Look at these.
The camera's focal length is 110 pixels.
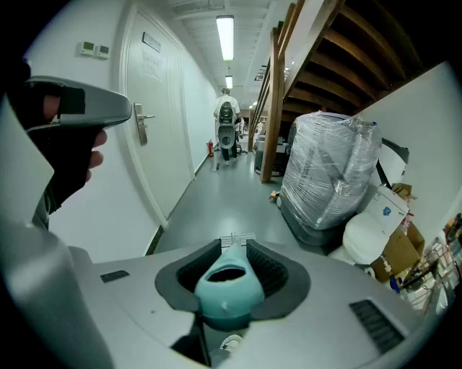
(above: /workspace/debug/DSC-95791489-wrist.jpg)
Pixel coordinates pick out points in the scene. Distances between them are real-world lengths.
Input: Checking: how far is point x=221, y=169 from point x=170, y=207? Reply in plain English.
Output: A straight line from point x=221, y=169 to point x=170, y=207 would be 1.56 metres long.
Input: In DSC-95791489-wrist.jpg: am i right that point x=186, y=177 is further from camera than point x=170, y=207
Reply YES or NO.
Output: YES
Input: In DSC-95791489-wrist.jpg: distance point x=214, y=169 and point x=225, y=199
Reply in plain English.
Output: The distance from point x=214, y=169 to point x=225, y=199 is 1.23 metres.
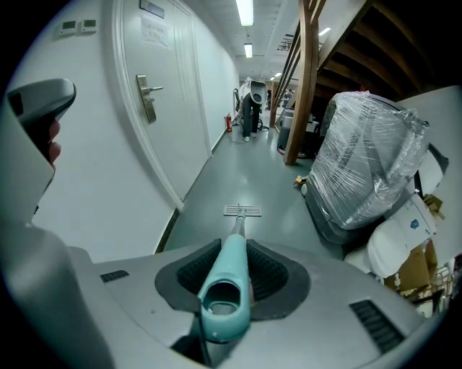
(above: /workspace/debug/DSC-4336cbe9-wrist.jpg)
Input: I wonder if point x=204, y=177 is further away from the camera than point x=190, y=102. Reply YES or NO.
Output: YES
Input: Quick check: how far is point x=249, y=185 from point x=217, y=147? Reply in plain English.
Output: A straight line from point x=249, y=185 to point x=217, y=147 would be 1.37 metres long.
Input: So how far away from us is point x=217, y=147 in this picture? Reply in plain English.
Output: The camera is separated from point x=217, y=147 by 2.37 metres.
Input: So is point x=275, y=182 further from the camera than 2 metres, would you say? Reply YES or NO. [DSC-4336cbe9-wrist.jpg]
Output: NO
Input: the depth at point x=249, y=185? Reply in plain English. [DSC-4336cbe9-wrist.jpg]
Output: As far as I can tell, point x=249, y=185 is 1.48 metres from the camera.
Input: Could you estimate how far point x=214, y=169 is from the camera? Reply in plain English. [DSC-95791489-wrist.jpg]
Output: Along the camera's viewing axis, point x=214, y=169 is 2.67 metres out.
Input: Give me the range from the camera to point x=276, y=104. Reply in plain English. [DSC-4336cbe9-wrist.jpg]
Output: The range from the camera to point x=276, y=104 is 2.62 metres.
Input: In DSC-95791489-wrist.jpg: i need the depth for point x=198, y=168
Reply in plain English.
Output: The range from the camera to point x=198, y=168 is 2.55 metres.
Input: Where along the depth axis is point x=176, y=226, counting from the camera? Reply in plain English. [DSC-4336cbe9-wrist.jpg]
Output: In camera coordinates, point x=176, y=226 has a depth of 1.07 metres.
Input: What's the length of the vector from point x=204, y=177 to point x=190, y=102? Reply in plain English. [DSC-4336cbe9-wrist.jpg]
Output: Point x=190, y=102 lies at a distance from point x=204, y=177 of about 1.07 metres.
